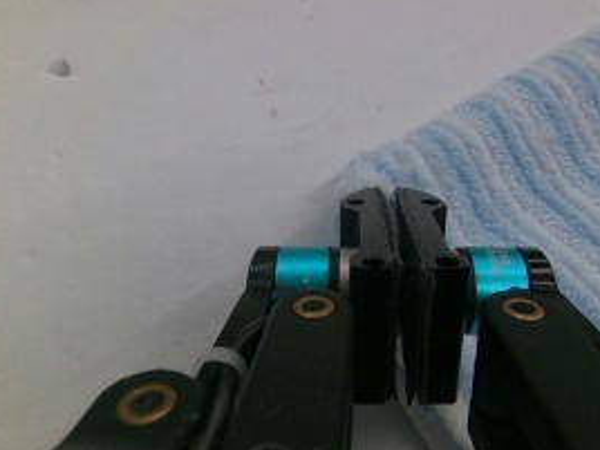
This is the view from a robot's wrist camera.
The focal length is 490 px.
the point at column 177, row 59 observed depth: 5.7 inches
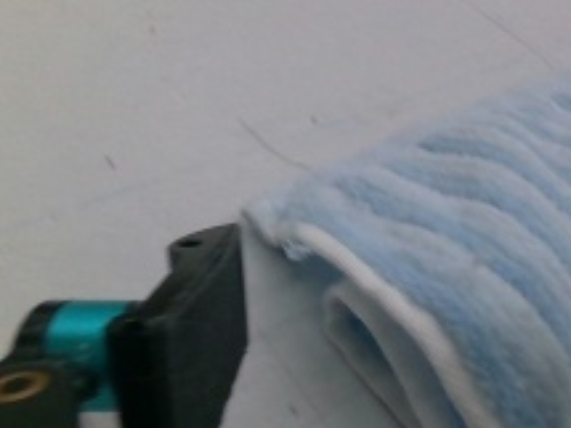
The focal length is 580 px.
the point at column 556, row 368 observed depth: 3.6 inches
